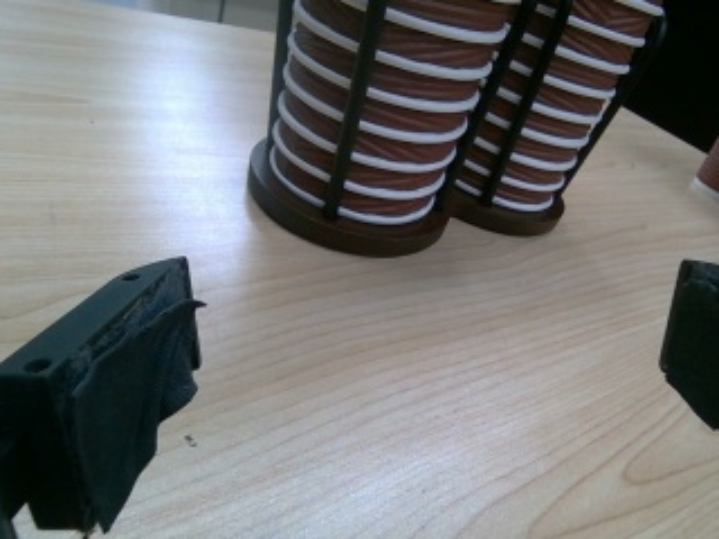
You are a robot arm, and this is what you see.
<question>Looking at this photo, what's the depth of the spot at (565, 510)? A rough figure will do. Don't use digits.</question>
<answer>One hundred forty-six millimetres</answer>
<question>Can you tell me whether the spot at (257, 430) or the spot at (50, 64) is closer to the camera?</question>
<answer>The spot at (257, 430)</answer>
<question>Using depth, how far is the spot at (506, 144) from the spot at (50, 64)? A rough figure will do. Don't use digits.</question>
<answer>Two hundred seventy-two millimetres</answer>
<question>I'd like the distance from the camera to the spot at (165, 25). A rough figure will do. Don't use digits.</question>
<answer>Four hundred eleven millimetres</answer>
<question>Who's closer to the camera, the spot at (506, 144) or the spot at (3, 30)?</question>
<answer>The spot at (506, 144)</answer>
